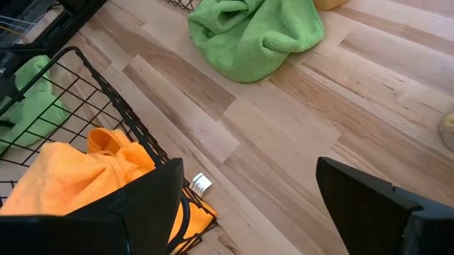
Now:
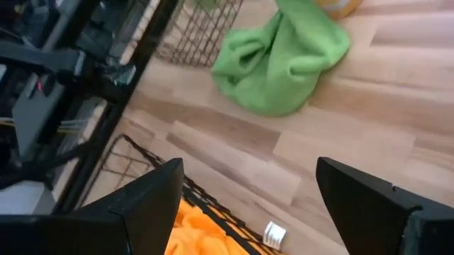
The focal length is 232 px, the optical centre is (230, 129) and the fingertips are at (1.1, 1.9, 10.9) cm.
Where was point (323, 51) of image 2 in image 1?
[298, 35]
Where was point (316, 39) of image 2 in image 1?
[296, 21]
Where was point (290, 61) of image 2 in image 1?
[266, 32]
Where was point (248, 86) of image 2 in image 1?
[220, 43]
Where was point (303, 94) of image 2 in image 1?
[268, 69]
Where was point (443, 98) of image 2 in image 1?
[372, 109]
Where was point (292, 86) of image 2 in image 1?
[260, 58]
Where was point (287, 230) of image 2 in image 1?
[213, 183]
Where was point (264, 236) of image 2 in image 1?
[191, 183]
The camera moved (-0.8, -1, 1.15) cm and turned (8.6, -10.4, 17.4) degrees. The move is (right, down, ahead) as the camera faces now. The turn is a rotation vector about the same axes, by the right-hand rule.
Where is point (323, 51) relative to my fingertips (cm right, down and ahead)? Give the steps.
In image 1: (298, 35)
Lens distortion: small
Without the rotation = (298, 35) rotated by (-8.6, 10.4, -17.4) degrees = (314, 47)
Shift in x = 314 - 323 = -9 px, too small to triangulate
Estimated depth ≈ 27.6 cm
Right of the camera = (x - centre x) × depth / focal length = (323 - 230) × 27.6 / 232 = 11.1 cm
Down from the camera = (y - centre y) × depth / focal length = (51 - 129) × 27.6 / 232 = -9.3 cm
From the fingertips = (right, down, depth) - fingertips = (11.1, -9.3, 27.6) - (1.1, 1.9, 10.9) = (10.0, -11.2, 16.7) cm
Between the fingers? no
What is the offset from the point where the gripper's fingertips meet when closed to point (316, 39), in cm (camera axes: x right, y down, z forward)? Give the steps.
In image 1: (296, 21)
Lens distortion: small
Without the rotation = (296, 21) rotated by (-8.6, 10.4, -17.4) degrees = (307, 35)
Shift in x = 307 - 316 = -9 px, too small to triangulate
Estimated depth ≈ 28.3 cm
Right of the camera ≈ 10.6 cm
Down from the camera ≈ -11.1 cm
From the fingertips = (right, down, depth) - fingertips = (10.6, -11.1, 28.3) - (1.1, 1.9, 10.9) = (9.5, -13.0, 17.4) cm
Between the fingers? no
